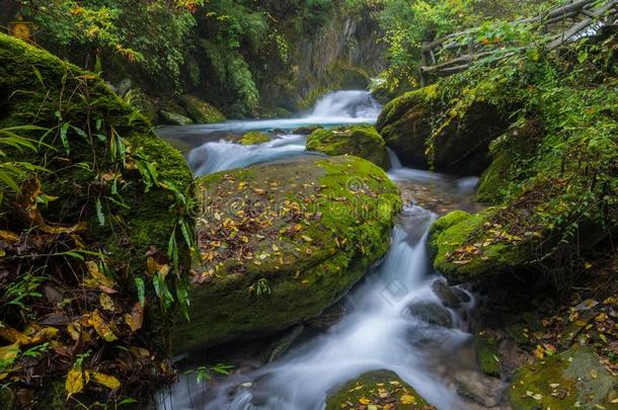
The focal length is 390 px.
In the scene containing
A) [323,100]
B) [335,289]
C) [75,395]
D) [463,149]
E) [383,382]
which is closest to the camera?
[75,395]

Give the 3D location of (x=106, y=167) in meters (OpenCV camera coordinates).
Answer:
(-0.99, -0.18, 1.90)

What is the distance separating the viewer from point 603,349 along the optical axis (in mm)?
3576

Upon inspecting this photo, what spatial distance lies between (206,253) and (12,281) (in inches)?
107

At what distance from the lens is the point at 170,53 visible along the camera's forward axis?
11.4 m

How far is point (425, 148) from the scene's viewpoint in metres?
8.87

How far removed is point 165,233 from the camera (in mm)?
1914

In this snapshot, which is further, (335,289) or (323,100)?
(323,100)

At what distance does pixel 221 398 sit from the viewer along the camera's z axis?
4039mm

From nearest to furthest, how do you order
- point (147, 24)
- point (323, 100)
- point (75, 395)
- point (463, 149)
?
point (75, 395)
point (463, 149)
point (147, 24)
point (323, 100)

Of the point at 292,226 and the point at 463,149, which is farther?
the point at 463,149

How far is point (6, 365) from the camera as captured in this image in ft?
4.31

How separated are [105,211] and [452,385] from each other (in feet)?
12.7

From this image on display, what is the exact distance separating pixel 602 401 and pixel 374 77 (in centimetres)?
2147

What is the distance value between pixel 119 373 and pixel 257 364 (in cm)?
306

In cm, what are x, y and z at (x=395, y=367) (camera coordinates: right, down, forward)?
(101, 191, 453)

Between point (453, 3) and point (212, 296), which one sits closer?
point (212, 296)

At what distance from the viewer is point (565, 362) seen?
11.5 feet

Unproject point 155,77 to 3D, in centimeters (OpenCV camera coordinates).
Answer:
(-489, -406, 1232)

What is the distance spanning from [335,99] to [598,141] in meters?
17.0

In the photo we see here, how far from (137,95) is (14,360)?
10.1 metres

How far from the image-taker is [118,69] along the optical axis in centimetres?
1126

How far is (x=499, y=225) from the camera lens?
4.59 m
